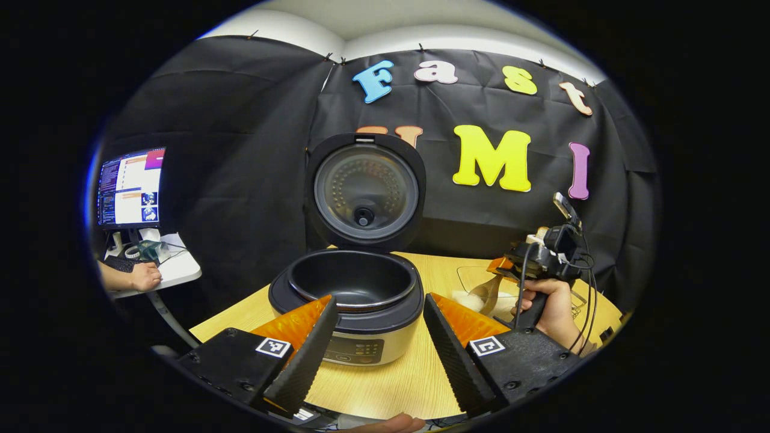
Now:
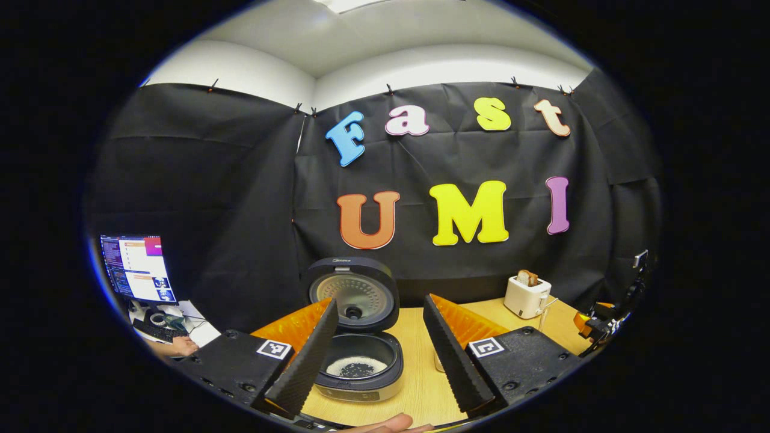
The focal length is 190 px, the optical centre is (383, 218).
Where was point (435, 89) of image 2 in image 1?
[466, 53]
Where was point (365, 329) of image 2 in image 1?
[373, 244]
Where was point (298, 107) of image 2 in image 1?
[328, 56]
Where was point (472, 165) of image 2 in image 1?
[498, 115]
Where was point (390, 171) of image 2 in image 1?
[415, 110]
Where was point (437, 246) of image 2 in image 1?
[456, 185]
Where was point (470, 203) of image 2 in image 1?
[495, 147]
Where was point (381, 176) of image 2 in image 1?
[406, 113]
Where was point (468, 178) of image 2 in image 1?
[493, 124]
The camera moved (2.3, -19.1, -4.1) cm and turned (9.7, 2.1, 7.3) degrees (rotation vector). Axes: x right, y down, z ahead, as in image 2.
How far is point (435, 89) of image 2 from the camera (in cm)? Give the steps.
In image 1: (466, 53)
Lens distortion: too large to triangulate
Depth by eye ≈ 75.2 cm
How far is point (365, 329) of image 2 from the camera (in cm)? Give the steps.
In image 1: (373, 244)
Lens distortion: too large to triangulate
Depth by eye ≈ 38.3 cm
